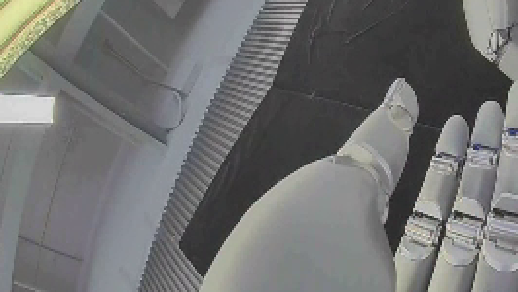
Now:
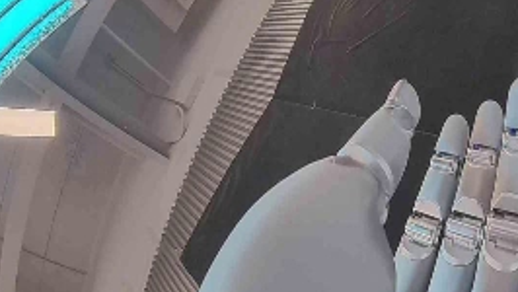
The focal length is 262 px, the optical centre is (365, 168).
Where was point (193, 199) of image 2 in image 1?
[191, 185]
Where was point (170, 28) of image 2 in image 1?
[168, 14]
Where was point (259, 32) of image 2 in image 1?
[258, 19]
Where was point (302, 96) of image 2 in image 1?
[301, 85]
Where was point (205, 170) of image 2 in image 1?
[202, 156]
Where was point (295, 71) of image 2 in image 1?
[294, 60]
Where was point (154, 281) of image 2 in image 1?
[152, 267]
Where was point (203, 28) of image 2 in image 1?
[201, 14]
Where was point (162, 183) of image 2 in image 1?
[159, 170]
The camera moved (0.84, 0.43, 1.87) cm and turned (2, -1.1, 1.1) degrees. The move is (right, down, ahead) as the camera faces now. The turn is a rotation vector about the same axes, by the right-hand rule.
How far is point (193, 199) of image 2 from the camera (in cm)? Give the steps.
In image 1: (191, 185)
Lens distortion: too large to triangulate
Estimated depth: about 122.5 cm
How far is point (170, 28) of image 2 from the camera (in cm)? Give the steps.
In image 1: (168, 14)
Lens distortion: too large to triangulate
Estimated depth: about 152.8 cm
